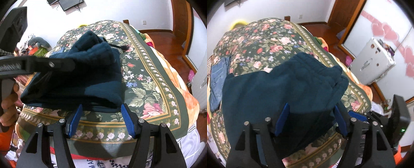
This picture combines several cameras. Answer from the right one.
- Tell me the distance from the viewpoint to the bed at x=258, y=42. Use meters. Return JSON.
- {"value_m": 0.277}
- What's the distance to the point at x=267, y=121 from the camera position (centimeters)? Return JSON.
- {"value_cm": 6.3}
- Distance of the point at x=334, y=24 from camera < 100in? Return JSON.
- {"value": true}
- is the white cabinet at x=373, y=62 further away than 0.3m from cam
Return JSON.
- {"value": true}
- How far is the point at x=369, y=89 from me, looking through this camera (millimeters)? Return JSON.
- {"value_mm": 317}
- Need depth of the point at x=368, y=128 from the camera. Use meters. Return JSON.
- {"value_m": 0.053}
